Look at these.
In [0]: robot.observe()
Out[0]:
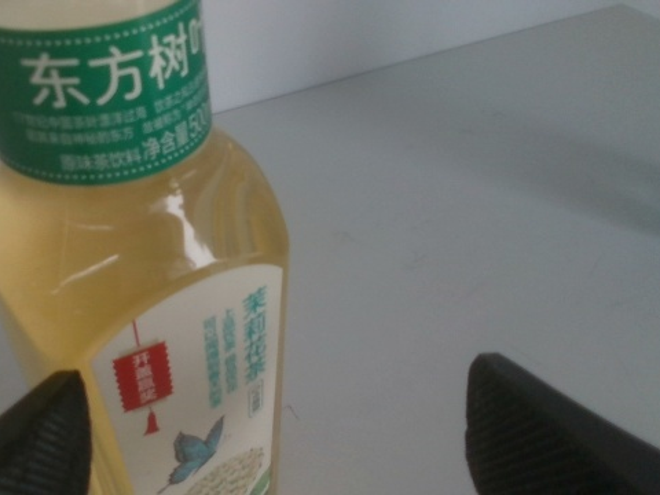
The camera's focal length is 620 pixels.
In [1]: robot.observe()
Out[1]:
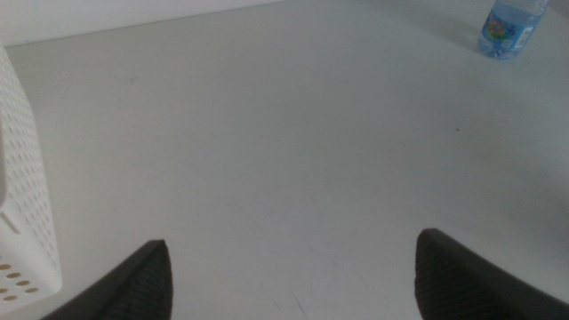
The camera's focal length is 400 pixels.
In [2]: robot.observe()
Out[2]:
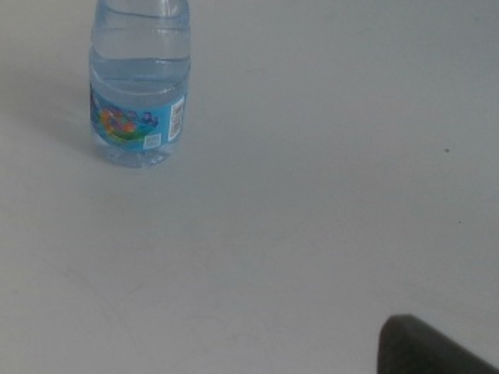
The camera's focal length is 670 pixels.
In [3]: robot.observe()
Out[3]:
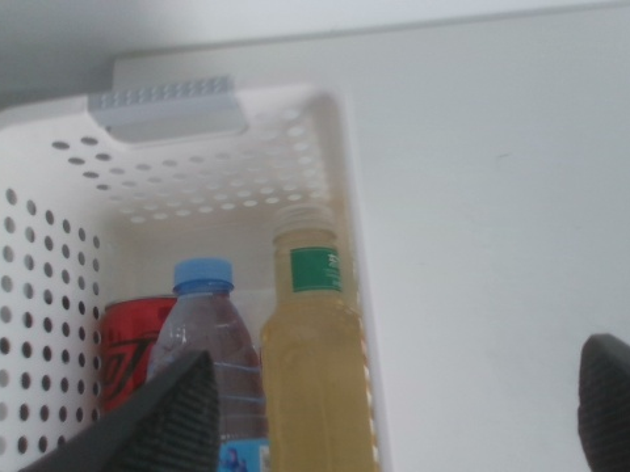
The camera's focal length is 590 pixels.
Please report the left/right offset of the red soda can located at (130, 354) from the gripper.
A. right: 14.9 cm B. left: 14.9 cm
B
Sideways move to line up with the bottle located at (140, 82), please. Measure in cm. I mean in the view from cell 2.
left: 1.5 cm
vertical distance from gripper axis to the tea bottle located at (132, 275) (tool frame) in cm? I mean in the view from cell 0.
up: 1.7 cm
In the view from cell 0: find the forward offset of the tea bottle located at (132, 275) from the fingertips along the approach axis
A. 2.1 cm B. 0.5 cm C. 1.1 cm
A
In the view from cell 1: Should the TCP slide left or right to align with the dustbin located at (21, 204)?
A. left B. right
A
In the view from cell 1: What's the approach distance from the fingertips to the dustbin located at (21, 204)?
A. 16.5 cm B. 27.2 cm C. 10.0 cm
A
